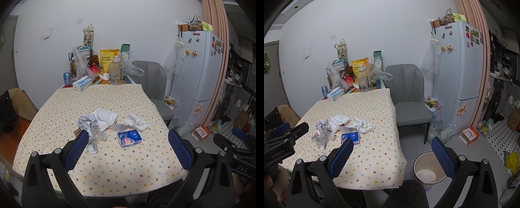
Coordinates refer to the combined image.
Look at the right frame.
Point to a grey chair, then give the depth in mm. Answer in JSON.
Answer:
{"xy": [408, 97], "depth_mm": 1227}

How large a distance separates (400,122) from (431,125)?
42.2 cm

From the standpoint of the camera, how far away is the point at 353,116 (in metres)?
0.49

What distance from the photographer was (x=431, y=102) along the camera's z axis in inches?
51.10

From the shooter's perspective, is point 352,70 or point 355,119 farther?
point 352,70

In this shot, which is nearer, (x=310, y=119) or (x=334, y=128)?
(x=334, y=128)

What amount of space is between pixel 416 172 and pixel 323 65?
64.07 inches

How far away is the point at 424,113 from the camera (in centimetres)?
98.2

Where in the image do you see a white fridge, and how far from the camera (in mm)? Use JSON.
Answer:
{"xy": [457, 77], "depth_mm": 815}

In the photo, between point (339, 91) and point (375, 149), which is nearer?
point (375, 149)

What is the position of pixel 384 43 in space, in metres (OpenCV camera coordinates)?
(-0.094, -0.818, 1.003)

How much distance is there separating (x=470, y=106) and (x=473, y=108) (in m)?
0.09

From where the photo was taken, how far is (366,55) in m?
1.05

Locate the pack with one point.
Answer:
[351,137]

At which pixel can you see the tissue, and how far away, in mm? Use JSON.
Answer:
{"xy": [364, 125], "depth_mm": 393}

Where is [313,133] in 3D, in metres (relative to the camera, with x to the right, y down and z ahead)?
(-0.411, 0.126, 0.379)

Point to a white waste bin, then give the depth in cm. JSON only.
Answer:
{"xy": [428, 170], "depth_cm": 67.7}

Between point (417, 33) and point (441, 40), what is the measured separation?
320 mm

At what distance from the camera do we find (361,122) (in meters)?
0.39

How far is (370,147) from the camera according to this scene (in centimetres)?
32.2

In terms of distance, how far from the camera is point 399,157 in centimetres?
29.0

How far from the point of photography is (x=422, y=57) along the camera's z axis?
1.14 meters
